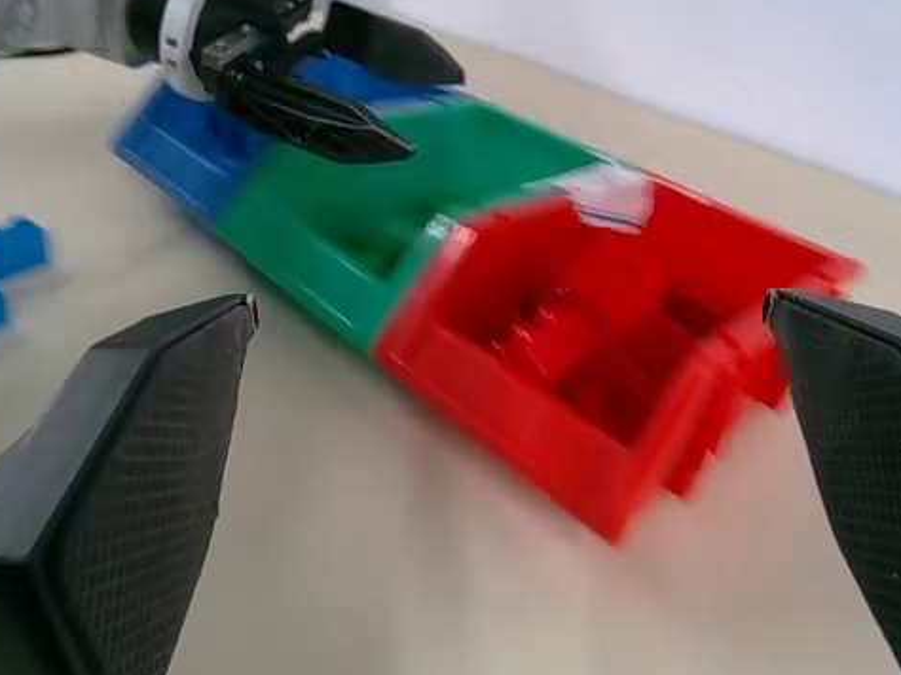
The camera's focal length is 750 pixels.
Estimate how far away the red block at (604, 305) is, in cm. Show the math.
Actual size ≈ 12.2 cm
Edges: (484, 215), (742, 408)
Apparent size = √((742 - 484)² + (408 - 215)²) = 322 px
Depth = focal length × actual size / apparent size = 750 × 12.2 / 322 = 28.4 cm
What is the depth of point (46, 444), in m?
0.06
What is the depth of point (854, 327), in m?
0.08
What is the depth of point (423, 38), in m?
0.37
